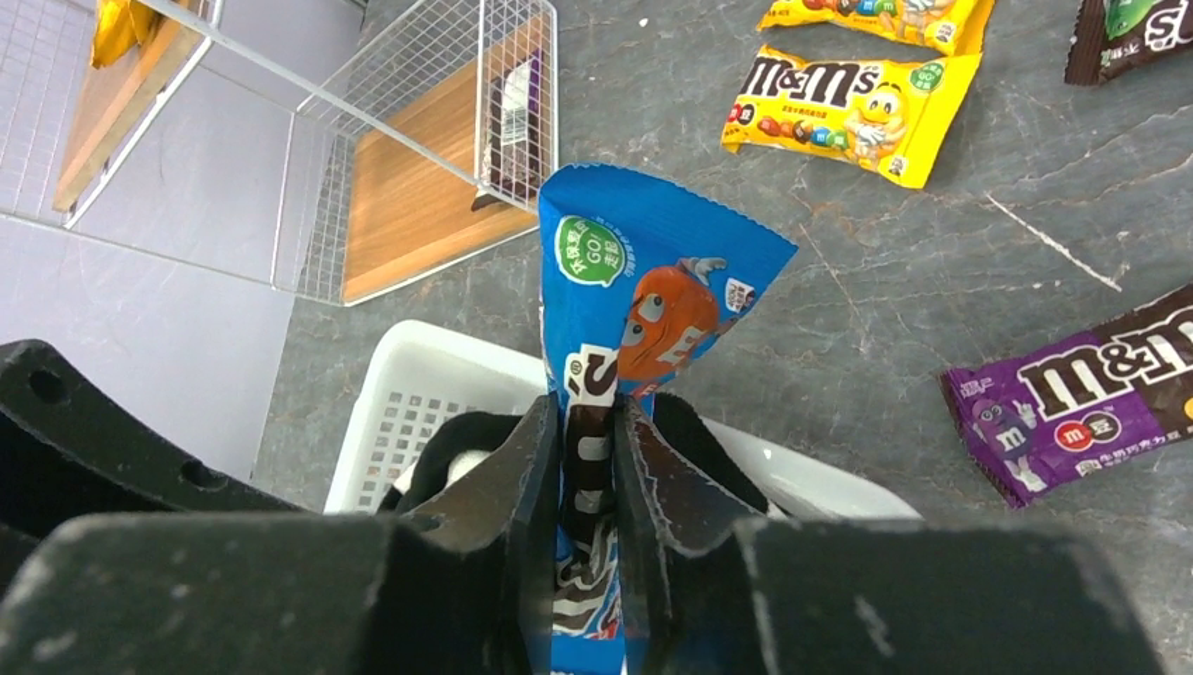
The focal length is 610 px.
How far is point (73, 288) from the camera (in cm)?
63.5
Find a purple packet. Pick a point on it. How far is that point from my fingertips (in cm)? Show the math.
Where the fingertips would meet: pixel (587, 408), depth ≈ 15.0 cm
Purple packet: pixel (1067, 408), depth ≈ 23.4 cm
Ahead = object depth - fingertip depth = 23.4 - 15.0 = 8.4 cm
Right of the fingertips ≈ 18.6 cm
Down from the fingertips ≈ 1.0 cm
Distance = √(ahead² + right² + down²) = √(8.4² + 18.6² + 1.0²) = 20.4 cm
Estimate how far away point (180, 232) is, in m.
0.695
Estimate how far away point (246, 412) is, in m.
0.779
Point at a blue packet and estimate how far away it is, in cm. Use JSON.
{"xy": [660, 263], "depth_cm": 12.9}
